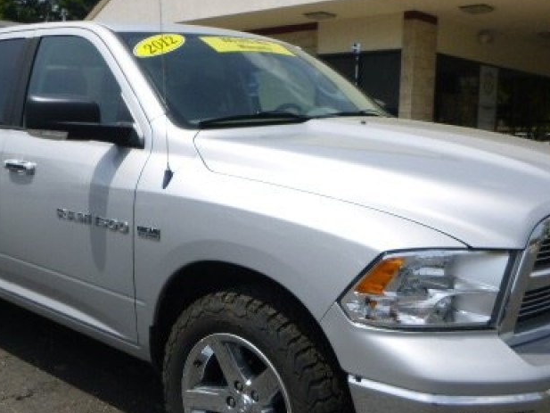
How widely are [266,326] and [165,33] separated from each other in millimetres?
1833

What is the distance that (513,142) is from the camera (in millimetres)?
3138

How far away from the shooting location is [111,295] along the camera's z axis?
301 cm

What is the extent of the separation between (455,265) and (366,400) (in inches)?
19.4

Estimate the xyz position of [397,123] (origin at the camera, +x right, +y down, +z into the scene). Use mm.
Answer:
(598, -407, 3415)

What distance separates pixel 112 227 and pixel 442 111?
41.8 ft

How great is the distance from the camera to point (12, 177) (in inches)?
138

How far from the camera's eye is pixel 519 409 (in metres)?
2.04

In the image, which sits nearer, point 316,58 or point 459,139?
point 459,139

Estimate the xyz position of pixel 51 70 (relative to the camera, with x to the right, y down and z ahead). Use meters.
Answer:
(-1.19, -0.73, 3.65)

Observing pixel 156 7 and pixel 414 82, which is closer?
pixel 414 82

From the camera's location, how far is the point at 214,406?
2.62 metres

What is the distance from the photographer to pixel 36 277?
3428mm

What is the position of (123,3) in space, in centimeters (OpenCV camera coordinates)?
(-377, -504, 1707)

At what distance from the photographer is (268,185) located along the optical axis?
2.45m

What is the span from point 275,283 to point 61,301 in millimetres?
1404

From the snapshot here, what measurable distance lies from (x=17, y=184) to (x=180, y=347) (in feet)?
4.61

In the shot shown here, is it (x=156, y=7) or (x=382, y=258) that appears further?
(x=156, y=7)

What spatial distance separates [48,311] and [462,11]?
11.7 meters

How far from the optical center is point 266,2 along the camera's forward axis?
13663 millimetres

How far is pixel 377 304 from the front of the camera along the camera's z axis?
82.6 inches

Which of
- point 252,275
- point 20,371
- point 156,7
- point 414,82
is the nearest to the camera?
point 252,275

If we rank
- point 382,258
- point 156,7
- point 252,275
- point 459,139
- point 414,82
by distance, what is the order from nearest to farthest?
point 382,258 → point 252,275 → point 459,139 → point 414,82 → point 156,7
